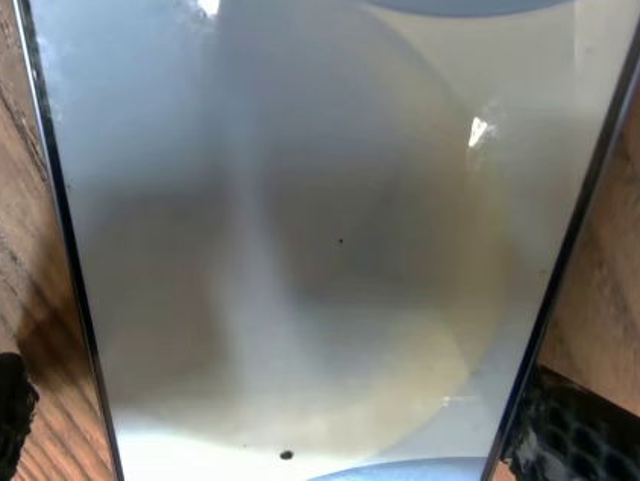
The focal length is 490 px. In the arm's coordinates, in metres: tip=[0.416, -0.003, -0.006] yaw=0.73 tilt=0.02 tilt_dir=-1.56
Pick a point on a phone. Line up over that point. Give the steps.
Phone: pixel (332, 102)
Going straight down, the gripper lands at: (266, 383)
Gap right in the picture ≈ 0.009 m
Gap up in the picture ≈ 0.056 m
Picture right, in the arm's axes = (cos(yaw), sin(yaw)) = (cos(0.73), sin(0.73)) = (0.745, 0.667)
Picture up, in the arm's axes = (-sin(yaw), cos(yaw)) = (-0.667, 0.745)
Move = gap right × picture right + gap up × picture up = 0.009 × (0.745, 0.667) + 0.056 × (-0.667, 0.745) = (-0.031, 0.048) m
New position = tip + move = (0.416, -0.003) + (-0.031, 0.048) = (0.385, 0.045) m
Length of the move = √((-0.031)² + 0.048²) = 0.057 m
Lined up before moving (within 0.02 m)? 0.057 ≥ 0.02, so no
